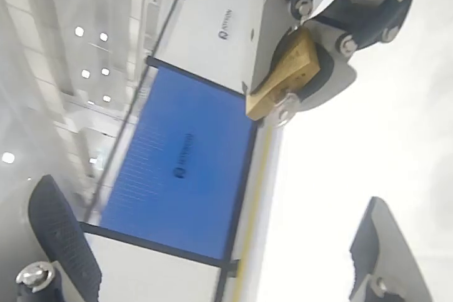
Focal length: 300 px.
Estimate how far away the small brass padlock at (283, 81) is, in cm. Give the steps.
Actual span: about 4.8 cm
Edge pixels: (256, 120), (313, 40)
Apparent span = sqrt((313 - 256)^2 + (120 - 40)^2) = 98 px
Distance from the camera = focal length * actual span / apparent span = 300 * 4.8 / 98 = 14.7 cm
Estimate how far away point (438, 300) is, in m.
0.222
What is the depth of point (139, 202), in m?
2.148
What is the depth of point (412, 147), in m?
0.298
